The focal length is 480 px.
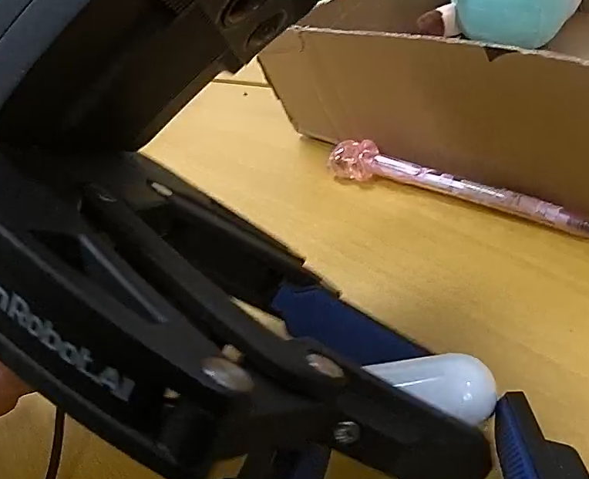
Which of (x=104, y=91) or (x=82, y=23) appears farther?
(x=104, y=91)

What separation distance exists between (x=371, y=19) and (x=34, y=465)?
358 millimetres

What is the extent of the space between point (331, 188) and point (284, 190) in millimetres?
31

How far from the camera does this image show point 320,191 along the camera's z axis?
10.67 inches

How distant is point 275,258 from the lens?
140 millimetres

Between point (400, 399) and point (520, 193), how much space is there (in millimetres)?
145

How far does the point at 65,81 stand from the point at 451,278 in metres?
0.16

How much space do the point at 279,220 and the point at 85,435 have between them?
15.0 centimetres

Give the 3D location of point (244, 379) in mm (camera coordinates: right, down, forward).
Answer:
(-8, 20, 66)

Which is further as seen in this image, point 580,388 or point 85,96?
point 580,388

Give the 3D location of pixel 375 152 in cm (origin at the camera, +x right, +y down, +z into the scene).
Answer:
(4.4, -4.9, 25.8)

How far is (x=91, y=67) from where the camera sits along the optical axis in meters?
0.08

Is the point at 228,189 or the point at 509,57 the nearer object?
the point at 509,57

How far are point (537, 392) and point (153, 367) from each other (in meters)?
0.13

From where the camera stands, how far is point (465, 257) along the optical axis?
0.20 meters

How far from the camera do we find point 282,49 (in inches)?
9.93

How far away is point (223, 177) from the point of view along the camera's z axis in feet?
1.07

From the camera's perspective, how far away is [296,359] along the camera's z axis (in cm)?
8.0

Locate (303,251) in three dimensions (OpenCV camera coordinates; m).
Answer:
(0.004, 0.006, 0.234)

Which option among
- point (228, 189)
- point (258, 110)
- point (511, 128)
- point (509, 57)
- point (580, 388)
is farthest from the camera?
point (258, 110)

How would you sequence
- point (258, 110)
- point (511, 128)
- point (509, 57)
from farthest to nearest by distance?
point (258, 110), point (511, 128), point (509, 57)

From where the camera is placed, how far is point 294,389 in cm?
7.7

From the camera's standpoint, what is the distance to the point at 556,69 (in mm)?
139
